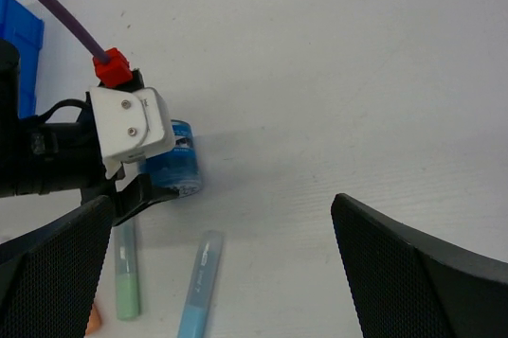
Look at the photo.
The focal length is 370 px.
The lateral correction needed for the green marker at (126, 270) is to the left.
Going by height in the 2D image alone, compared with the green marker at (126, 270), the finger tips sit higher.
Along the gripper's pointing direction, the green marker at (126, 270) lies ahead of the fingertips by 7.6 centimeters.
